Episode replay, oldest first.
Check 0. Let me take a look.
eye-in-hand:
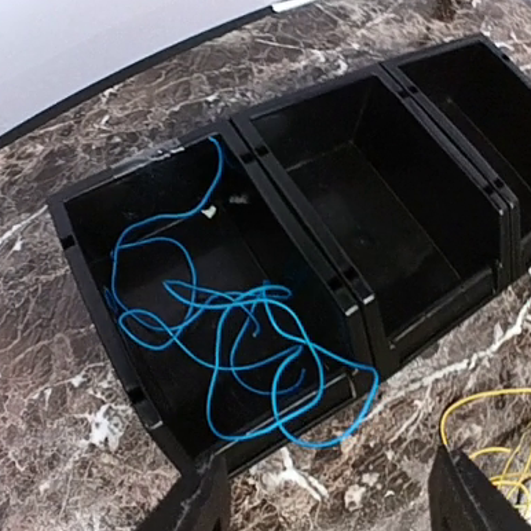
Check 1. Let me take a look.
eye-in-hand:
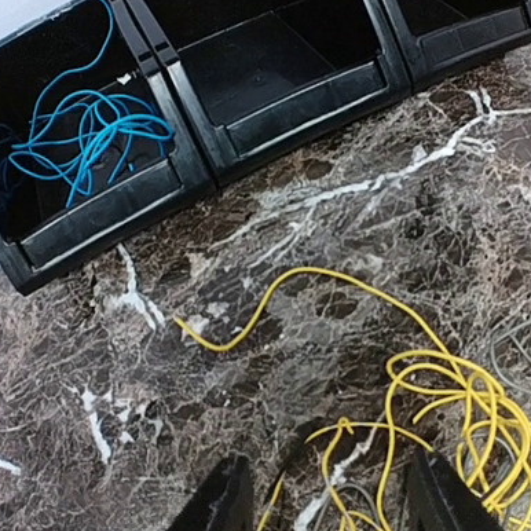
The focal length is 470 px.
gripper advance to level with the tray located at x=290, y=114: 17.9 centimeters
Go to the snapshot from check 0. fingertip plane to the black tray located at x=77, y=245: 13.7 centimeters
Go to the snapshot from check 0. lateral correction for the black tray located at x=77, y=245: left by 12.9 centimeters
